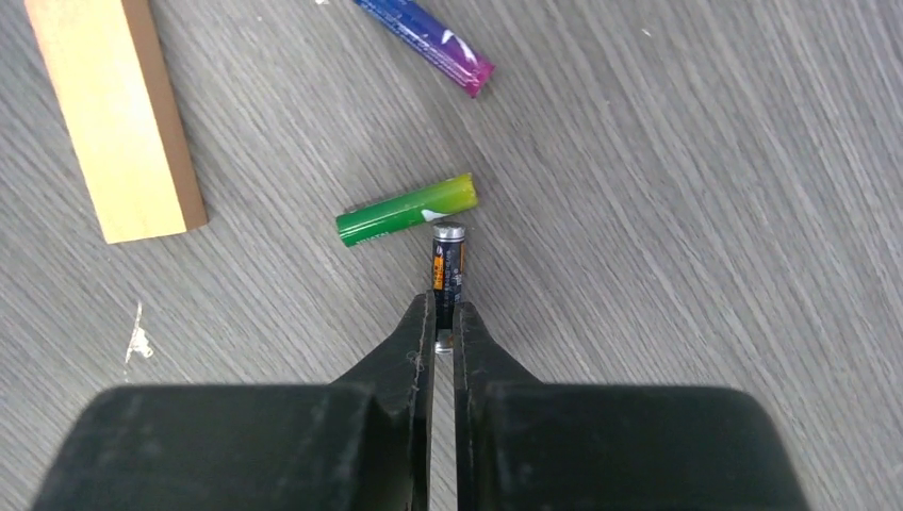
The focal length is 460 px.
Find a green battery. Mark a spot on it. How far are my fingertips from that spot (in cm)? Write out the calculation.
Where the fingertips would meet: pixel (444, 309), depth ≈ 14.9 cm
Green battery: pixel (443, 199), depth ≈ 13.6 cm
Forward = object depth - fingertip depth = 13.6 - 14.9 = -1.3 cm
Right of the fingertips ≈ 0.0 cm
Down from the fingertips ≈ -3.4 cm
Straight-line distance = sqrt(forward^2 + right^2 + down^2) = sqrt((-1.3)^2 + 0.0^2 + (-3.4)^2) = 3.6 cm
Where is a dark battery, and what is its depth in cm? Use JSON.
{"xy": [446, 229], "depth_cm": 14.2}
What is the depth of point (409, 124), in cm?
14.0
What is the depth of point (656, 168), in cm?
14.4
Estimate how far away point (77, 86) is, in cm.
12.4
